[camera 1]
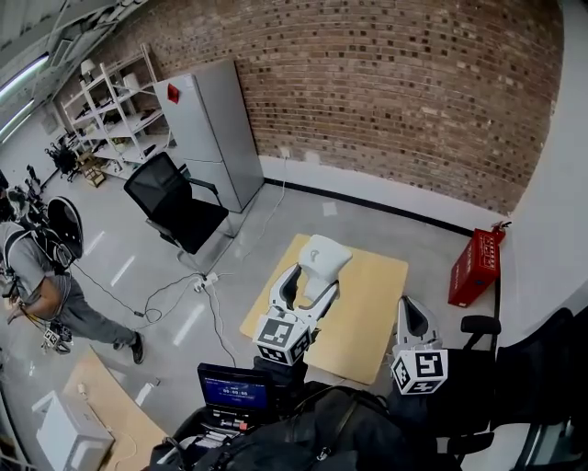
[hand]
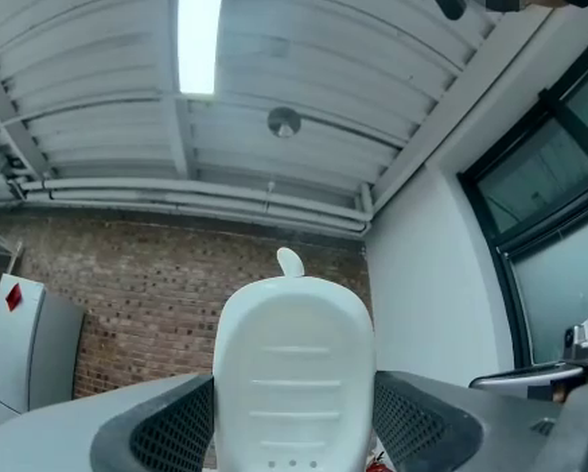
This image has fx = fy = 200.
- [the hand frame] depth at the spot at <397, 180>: 1.63 m
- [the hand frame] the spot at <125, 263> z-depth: 1.42 m
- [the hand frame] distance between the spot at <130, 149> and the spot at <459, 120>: 2.58 m
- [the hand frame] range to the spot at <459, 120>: 1.09 m
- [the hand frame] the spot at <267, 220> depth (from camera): 1.89 m
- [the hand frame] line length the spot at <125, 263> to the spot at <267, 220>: 1.30 m
